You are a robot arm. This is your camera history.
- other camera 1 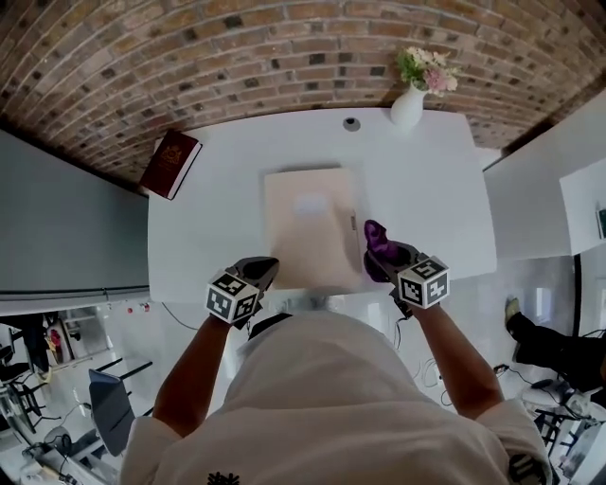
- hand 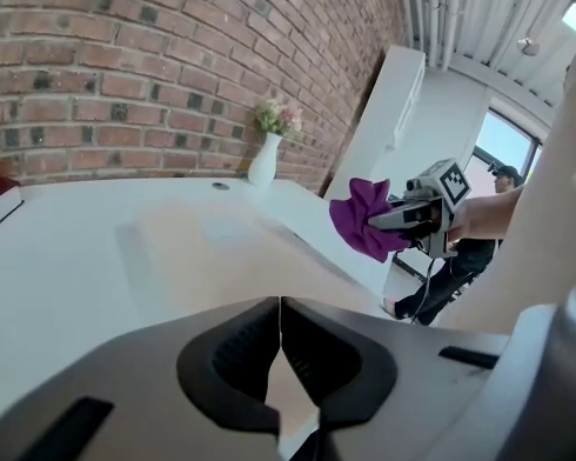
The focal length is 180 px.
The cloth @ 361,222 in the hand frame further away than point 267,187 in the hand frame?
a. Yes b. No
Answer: b.
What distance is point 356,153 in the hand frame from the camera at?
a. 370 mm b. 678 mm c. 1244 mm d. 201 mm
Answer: c.
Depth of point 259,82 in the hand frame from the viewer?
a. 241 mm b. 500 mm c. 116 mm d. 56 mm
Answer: b.
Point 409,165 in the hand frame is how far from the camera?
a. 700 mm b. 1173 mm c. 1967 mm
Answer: c.
